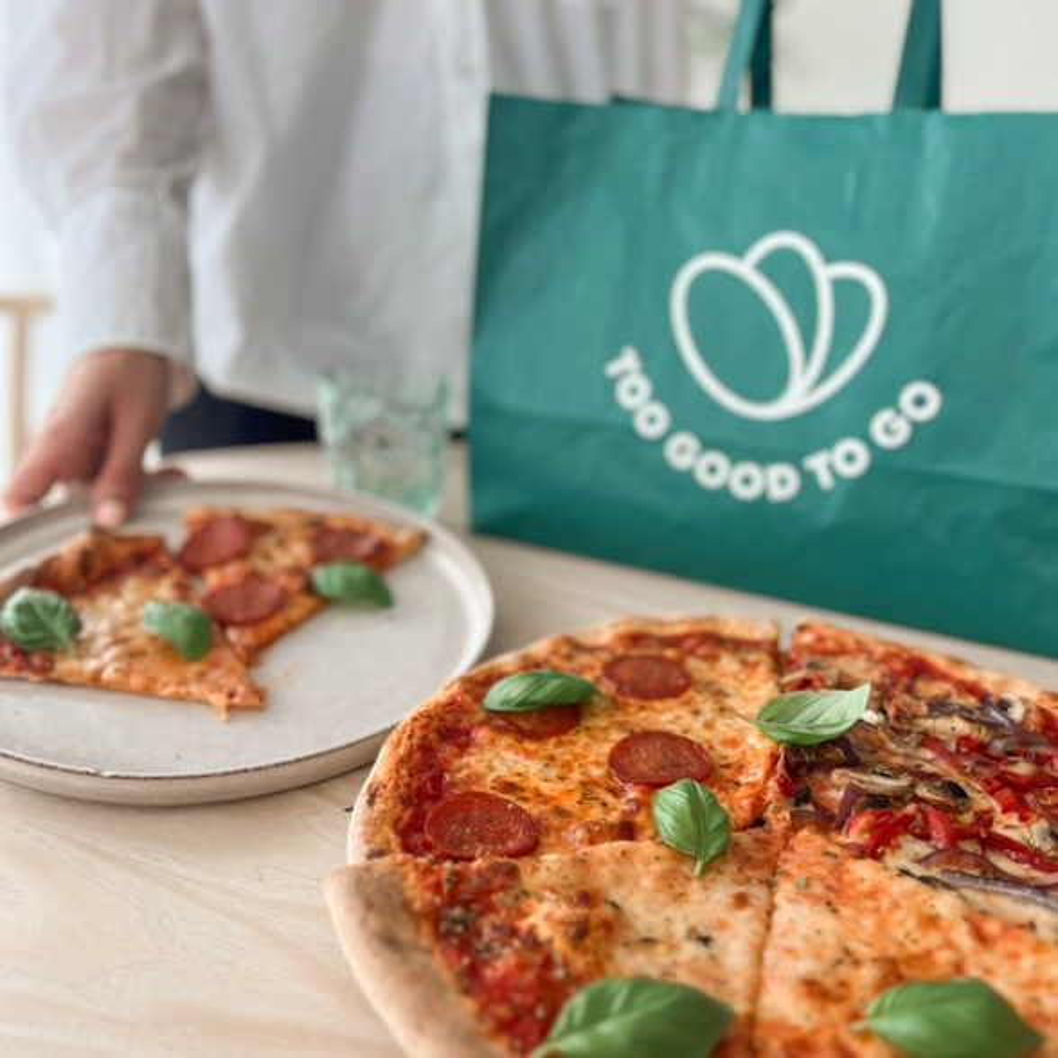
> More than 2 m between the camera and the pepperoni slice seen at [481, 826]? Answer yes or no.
No
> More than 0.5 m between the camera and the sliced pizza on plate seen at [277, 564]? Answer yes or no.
Yes
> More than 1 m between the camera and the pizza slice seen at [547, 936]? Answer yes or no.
No
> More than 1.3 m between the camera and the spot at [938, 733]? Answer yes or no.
No
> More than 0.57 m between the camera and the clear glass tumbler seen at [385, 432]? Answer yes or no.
Yes
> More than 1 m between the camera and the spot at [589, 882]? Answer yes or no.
No
